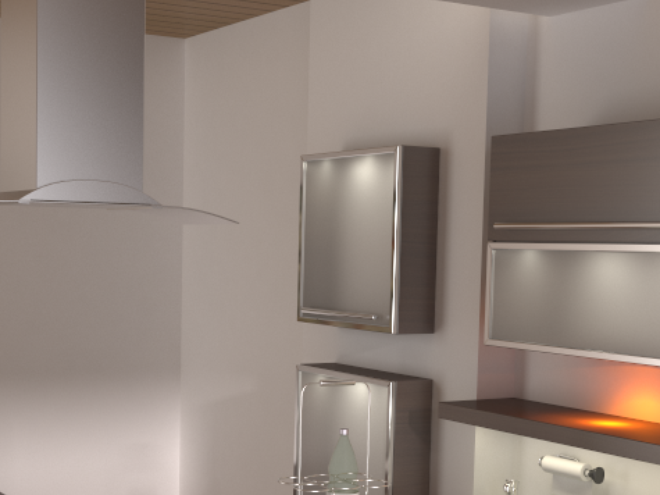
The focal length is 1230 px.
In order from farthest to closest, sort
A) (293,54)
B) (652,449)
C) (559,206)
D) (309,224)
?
(293,54) > (309,224) > (559,206) > (652,449)

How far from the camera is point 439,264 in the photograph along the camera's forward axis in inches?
158

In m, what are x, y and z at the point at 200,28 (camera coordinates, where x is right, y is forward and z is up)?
(-0.59, 5.69, 0.99)

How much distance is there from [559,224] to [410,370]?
104cm

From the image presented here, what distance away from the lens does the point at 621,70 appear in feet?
11.7

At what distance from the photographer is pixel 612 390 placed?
11.7 ft

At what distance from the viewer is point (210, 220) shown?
2.93 m

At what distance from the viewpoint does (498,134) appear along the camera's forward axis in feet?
12.7

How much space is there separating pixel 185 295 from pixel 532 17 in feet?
8.55

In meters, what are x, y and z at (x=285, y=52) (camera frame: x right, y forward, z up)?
(-0.19, 5.17, 0.80)

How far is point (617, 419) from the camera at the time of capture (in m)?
3.47

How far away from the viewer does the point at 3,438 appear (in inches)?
217

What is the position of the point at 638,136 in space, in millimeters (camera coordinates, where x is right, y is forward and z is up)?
(756, 3093, 268)

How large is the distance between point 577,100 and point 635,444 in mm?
1125

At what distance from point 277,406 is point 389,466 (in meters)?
1.31

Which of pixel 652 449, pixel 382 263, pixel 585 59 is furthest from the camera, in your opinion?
pixel 382 263

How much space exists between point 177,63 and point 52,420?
1.80m

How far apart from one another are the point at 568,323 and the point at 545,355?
537mm

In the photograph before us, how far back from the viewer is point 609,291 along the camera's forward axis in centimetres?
317

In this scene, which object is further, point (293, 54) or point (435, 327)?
point (293, 54)

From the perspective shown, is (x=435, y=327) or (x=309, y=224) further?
(x=309, y=224)

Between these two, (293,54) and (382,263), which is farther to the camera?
(293,54)

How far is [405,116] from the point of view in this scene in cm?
420
